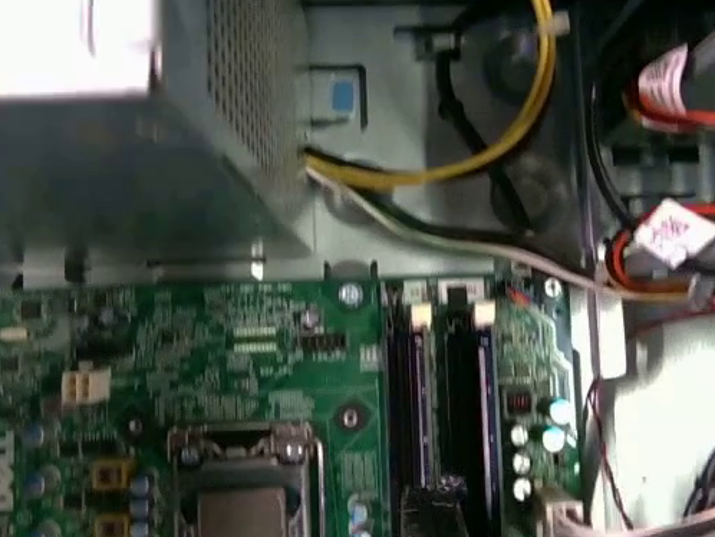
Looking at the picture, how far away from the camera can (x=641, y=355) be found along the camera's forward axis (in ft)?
0.699

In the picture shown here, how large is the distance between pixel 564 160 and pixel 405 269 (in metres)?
0.075

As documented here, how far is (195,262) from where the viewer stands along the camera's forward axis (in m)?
0.210

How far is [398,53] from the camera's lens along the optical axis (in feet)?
0.741

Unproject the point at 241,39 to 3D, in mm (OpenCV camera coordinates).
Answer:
(-22, -43, 111)

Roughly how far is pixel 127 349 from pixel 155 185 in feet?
0.384

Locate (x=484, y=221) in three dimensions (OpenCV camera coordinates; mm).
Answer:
(49, -18, 215)

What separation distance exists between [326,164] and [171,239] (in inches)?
2.27

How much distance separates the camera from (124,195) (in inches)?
4.51

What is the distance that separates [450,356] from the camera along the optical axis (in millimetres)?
195

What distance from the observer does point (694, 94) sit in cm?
16.0

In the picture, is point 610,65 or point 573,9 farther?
point 573,9

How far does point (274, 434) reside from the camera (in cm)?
19.9

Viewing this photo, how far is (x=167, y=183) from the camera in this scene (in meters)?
0.106

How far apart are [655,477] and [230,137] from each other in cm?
20.1

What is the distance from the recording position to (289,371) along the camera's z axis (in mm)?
203

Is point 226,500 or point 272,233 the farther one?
point 226,500

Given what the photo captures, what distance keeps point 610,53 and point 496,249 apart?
83 mm

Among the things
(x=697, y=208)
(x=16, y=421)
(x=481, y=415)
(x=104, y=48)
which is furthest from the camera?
(x=16, y=421)

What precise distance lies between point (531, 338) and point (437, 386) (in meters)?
0.039

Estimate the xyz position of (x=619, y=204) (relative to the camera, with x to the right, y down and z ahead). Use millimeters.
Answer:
(69, -17, 146)

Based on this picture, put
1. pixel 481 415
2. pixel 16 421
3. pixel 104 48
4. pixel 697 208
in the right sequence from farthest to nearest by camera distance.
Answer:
pixel 16 421 → pixel 481 415 → pixel 697 208 → pixel 104 48
